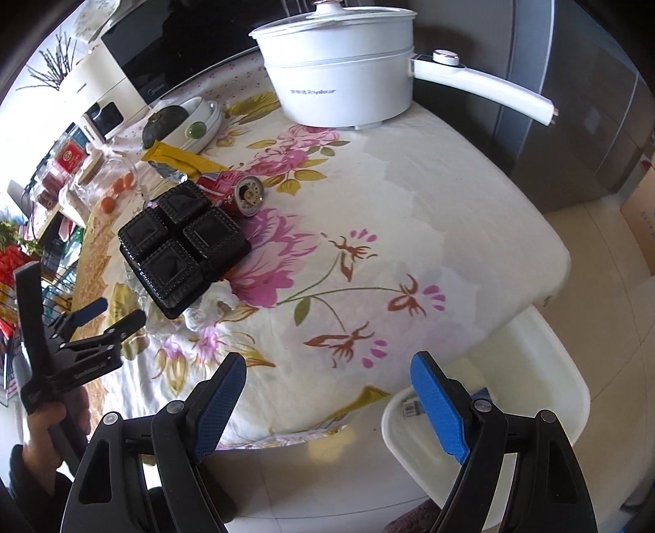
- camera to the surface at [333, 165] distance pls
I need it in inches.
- Estimated at 11.3 inches.
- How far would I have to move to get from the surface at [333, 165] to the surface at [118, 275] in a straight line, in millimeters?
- Approximately 371 millimeters.
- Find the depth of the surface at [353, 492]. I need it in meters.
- Approximately 0.391 meters.
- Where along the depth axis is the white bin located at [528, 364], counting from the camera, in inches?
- The camera is 10.2 inches from the white bin located at [528, 364].
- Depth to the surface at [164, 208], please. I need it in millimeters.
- Roughly 201 millimeters from the viewpoint.
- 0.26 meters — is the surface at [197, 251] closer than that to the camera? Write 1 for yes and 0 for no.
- 1
